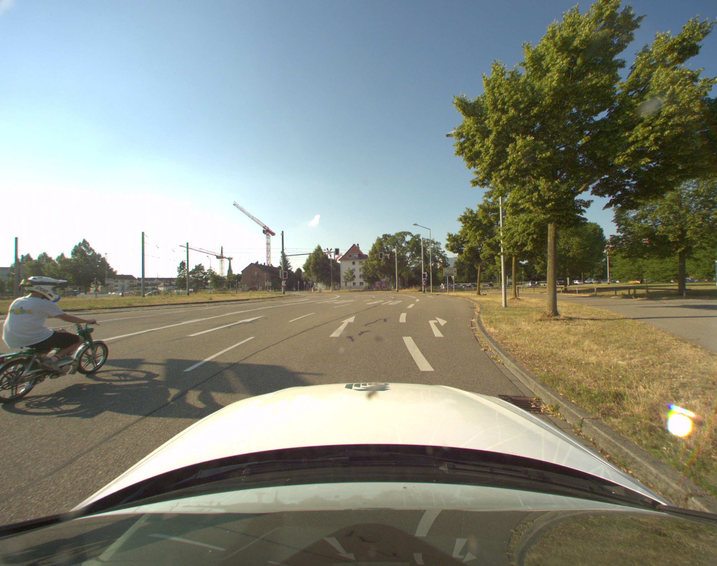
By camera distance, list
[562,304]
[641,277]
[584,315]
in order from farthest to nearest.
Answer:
[641,277]
[562,304]
[584,315]

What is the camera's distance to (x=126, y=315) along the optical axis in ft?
44.9

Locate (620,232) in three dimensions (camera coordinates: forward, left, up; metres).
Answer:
(16.68, -15.99, 3.00)

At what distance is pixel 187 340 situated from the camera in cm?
758

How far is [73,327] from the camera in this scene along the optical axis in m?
4.12

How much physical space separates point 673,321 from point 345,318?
35.6 feet

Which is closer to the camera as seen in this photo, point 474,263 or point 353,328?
point 353,328

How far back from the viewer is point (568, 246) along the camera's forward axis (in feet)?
84.7

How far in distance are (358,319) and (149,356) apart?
23.3 ft

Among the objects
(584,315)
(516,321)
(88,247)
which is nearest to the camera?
(516,321)

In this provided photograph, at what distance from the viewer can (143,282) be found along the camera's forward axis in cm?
3482

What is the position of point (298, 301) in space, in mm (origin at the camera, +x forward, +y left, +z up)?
(24819, 6047, -1791)

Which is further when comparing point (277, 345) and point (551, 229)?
point (551, 229)

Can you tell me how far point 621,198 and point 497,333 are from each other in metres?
7.17

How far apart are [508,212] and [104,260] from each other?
94.2 metres

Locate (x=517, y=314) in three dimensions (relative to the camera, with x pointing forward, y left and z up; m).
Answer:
(11.02, -6.31, -1.36)

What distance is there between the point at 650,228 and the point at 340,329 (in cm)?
2033

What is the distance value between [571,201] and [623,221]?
1247 centimetres

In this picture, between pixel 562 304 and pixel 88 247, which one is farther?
pixel 88 247

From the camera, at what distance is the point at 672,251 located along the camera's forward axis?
16303 mm

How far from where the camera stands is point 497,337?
6.81m

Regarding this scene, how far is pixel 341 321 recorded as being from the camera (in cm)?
1098

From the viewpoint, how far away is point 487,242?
18.4 m
